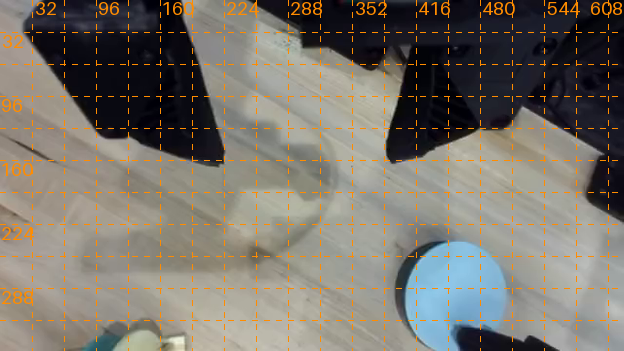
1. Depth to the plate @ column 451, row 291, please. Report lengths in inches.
14.5in
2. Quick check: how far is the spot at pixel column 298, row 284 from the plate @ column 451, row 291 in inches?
6.2in
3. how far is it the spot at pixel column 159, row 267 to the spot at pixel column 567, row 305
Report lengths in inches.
17.4in
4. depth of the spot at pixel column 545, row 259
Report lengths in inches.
16.0in
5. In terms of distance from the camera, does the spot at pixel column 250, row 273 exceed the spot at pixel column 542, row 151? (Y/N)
N
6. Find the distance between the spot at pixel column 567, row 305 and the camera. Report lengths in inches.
15.6in
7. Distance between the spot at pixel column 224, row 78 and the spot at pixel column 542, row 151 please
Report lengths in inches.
15.5in
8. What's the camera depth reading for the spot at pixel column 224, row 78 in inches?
16.0in
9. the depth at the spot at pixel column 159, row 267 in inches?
13.8in
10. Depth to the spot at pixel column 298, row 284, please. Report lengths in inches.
14.4in
